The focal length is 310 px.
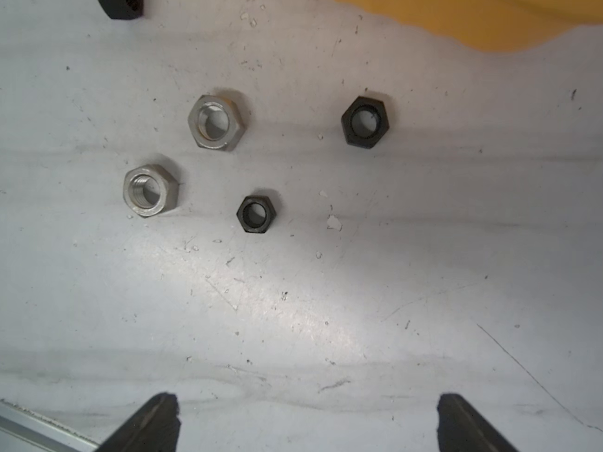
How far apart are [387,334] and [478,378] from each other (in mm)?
57

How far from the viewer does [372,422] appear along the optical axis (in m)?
0.18

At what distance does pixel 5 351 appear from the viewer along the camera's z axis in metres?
0.20

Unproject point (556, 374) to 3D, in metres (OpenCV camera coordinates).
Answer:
(0.142, 0.077, 0.169)

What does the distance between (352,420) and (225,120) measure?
0.571 feet

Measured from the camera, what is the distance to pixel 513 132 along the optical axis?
153 mm

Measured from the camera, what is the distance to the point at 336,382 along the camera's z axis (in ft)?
0.59

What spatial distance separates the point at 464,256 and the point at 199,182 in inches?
5.78

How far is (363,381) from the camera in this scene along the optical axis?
0.18 metres

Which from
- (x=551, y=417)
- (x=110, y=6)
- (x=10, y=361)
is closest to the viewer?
(x=110, y=6)

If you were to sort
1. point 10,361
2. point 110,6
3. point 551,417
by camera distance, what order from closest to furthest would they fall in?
point 110,6 → point 551,417 → point 10,361

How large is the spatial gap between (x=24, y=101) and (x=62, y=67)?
2.9 cm

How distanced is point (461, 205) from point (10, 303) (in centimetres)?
26.6

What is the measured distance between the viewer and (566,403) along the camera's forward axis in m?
0.17

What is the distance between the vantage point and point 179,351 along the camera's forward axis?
18.6cm

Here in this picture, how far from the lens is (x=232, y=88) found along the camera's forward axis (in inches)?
6.39

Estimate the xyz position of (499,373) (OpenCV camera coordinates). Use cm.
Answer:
(11.2, 7.7, 17.1)

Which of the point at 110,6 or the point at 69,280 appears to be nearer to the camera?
the point at 110,6

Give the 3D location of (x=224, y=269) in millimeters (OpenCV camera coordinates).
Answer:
(-43, 23, 176)

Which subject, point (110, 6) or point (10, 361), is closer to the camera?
point (110, 6)

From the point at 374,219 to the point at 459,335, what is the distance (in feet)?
0.25

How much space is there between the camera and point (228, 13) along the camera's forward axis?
0.16 meters
